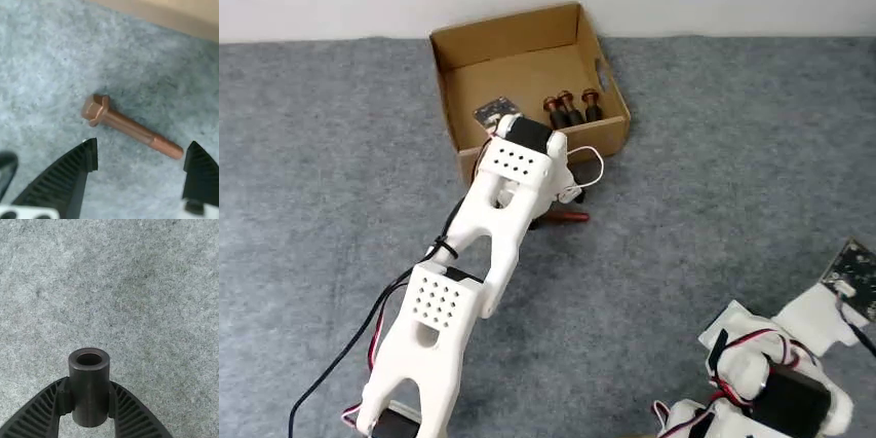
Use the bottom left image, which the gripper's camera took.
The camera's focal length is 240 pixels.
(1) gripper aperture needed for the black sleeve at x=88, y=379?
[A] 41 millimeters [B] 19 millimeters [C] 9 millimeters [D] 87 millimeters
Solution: [B] 19 millimeters
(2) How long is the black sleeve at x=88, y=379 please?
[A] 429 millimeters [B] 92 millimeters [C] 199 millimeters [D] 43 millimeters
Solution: [D] 43 millimeters
